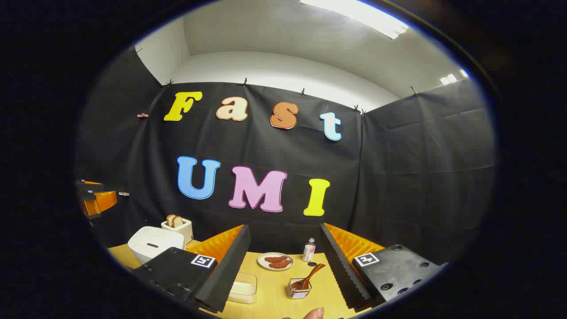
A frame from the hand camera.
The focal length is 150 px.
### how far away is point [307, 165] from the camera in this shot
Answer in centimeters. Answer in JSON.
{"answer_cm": 102.1}

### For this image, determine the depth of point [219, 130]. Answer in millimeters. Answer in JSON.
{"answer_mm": 909}

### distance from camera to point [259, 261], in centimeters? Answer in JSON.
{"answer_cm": 61.8}

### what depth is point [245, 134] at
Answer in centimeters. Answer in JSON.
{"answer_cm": 96.9}

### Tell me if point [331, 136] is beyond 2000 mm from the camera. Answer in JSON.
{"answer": false}

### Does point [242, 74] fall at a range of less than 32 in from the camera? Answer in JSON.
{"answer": false}

